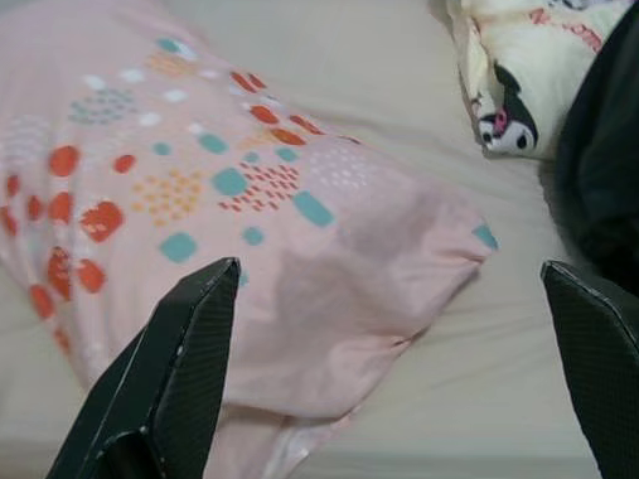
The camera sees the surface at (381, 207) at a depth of 47.9 centimetres.
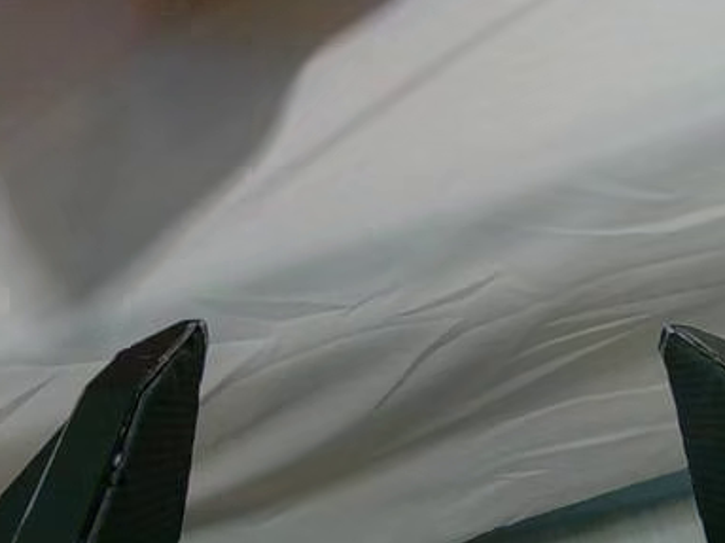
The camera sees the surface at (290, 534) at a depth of 36.6 centimetres.
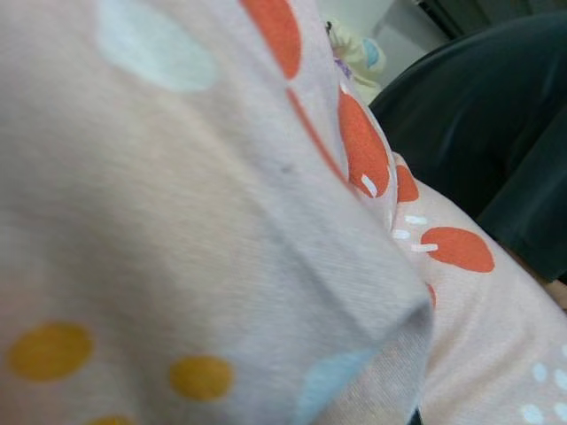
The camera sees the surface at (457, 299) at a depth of 10.6 centimetres.
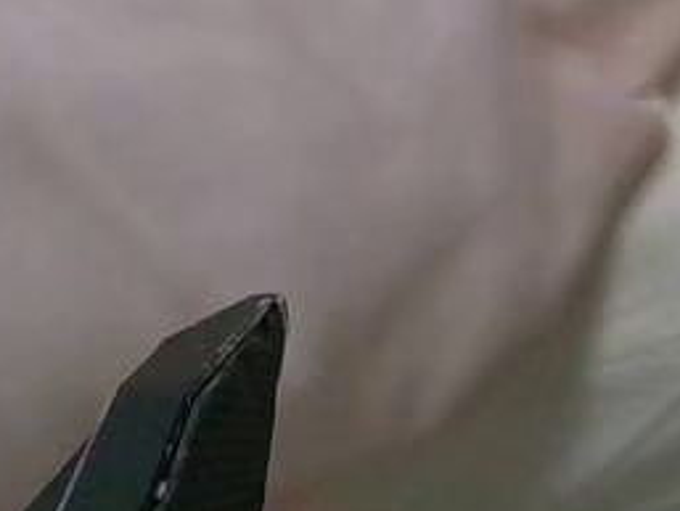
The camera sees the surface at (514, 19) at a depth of 25.5 centimetres.
